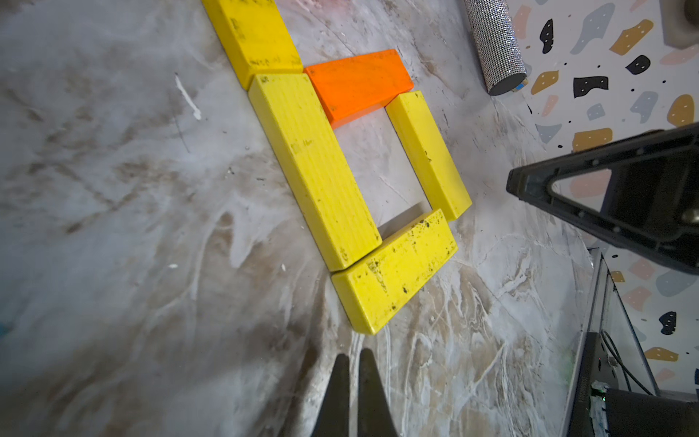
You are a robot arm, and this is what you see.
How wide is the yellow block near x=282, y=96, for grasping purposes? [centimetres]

about 3.0 centimetres

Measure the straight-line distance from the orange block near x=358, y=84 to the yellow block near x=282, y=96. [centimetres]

about 5.2 centimetres

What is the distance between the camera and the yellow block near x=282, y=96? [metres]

about 0.110 metres

